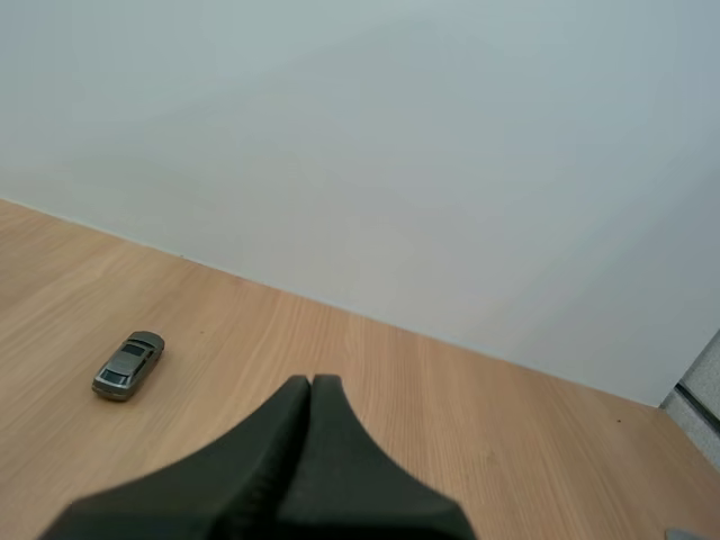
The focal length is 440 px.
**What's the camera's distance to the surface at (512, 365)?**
Roughly 52.3 cm.

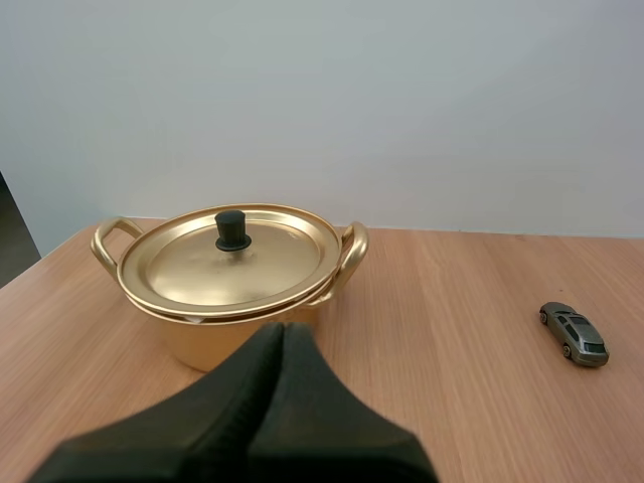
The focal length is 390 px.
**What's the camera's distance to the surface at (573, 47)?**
Roughly 38.6 cm.

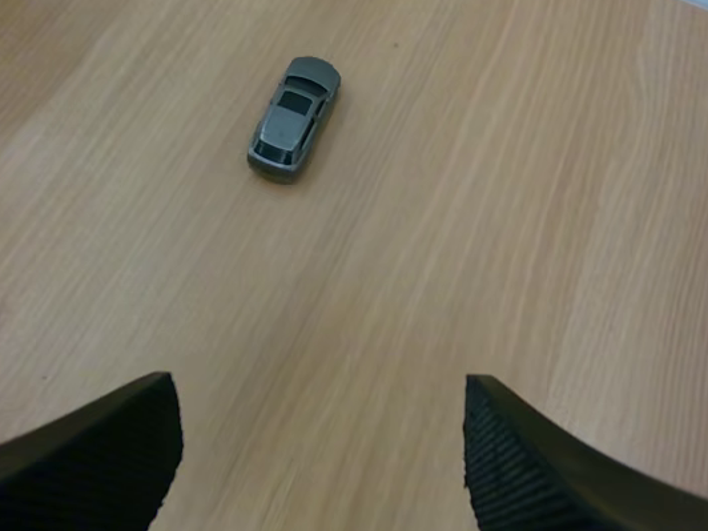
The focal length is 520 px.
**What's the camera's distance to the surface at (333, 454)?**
Roughly 20.7 cm.

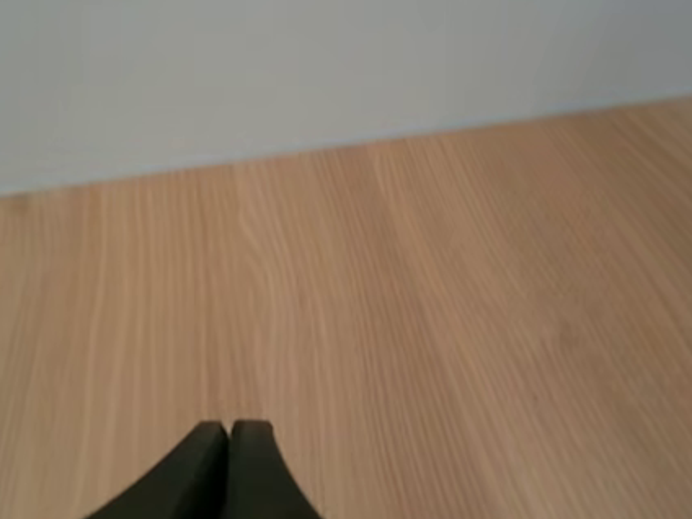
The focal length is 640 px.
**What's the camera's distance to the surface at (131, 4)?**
Roughly 31.3 cm.

